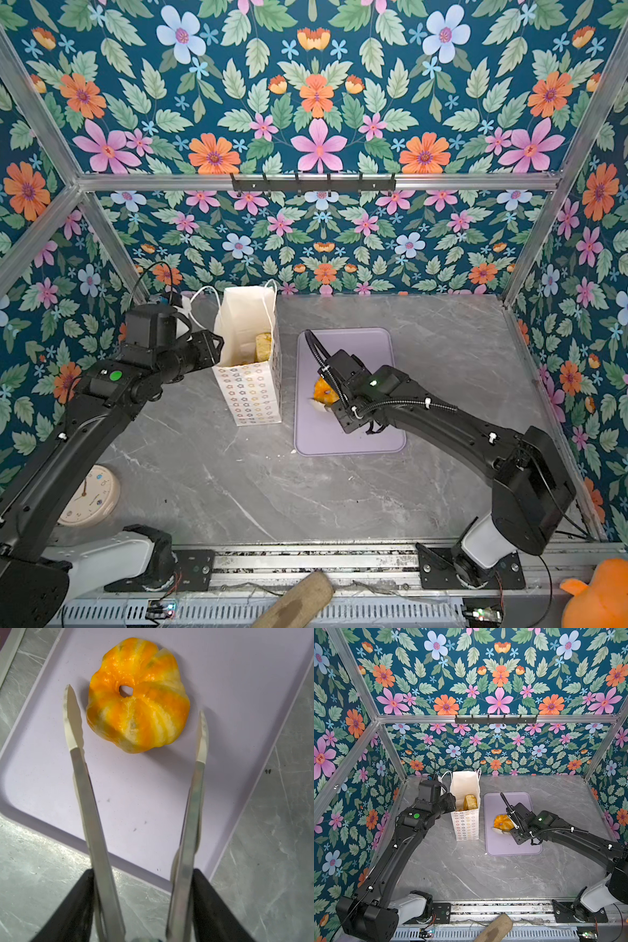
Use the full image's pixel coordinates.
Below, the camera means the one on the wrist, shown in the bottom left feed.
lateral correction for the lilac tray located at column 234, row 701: right
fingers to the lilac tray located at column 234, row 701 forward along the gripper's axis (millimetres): 179
